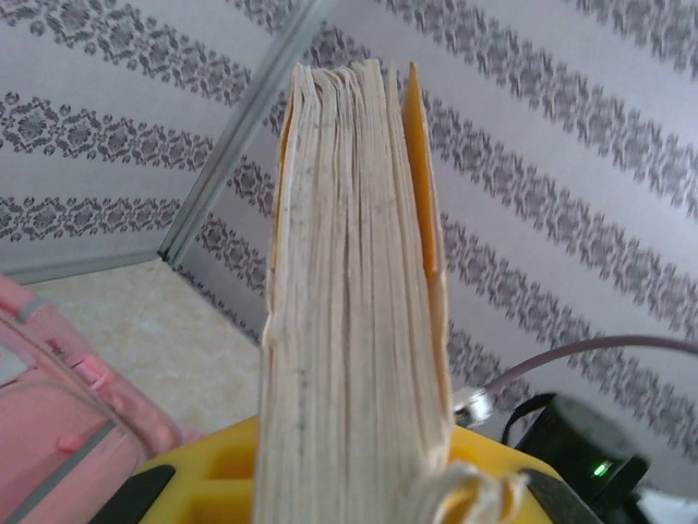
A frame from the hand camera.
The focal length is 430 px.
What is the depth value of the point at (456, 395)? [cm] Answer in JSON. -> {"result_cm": 28.5}
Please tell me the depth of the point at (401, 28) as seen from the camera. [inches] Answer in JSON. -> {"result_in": 26.8}
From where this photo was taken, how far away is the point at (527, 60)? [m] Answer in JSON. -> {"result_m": 0.633}
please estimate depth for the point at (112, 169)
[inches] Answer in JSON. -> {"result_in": 24.5}
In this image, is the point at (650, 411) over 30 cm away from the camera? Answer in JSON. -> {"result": true}
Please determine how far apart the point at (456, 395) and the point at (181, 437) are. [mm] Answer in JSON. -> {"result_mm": 322}
